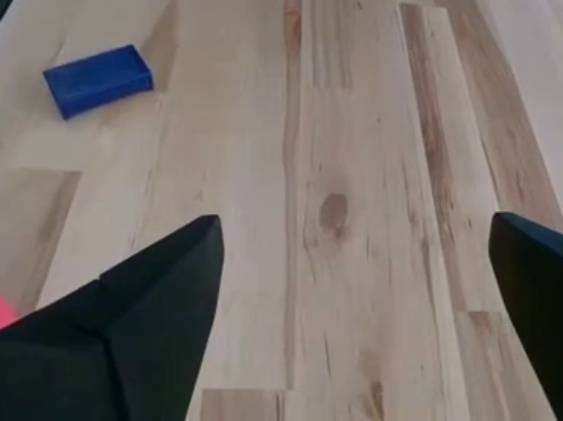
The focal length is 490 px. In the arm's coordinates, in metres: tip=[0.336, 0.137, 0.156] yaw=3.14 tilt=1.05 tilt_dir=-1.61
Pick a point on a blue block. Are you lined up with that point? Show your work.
Blue block: pixel (92, 81)
Where the gripper would land if lowered vertically: (320, 403)
Offset right in the picture ≈ -0.153 m
Offset up in the picture ≈ 0.184 m
Picture right, in the arm's axes = (cos(yaw), sin(yaw)) = (cos(3.14), sin(3.14)) = (-1.000, 0.002)
Picture up, in the arm's axes = (-sin(yaw), cos(yaw)) = (-0.002, -1.000)
Move = offset right * picture right + offset up * picture up = -0.153 * (-1.000, 0.002) + 0.184 * (-0.002, -1.000) = (0.153, -0.184) m
Goal = tip + move = (0.336, 0.137) + (0.153, -0.184) = (0.489, -0.047) m
Length of the move = sqrt(0.153^2 + (-0.184)^2) = 0.239 m
Lined up (within 0.02 m)? 0.239 >= 0.02, so no
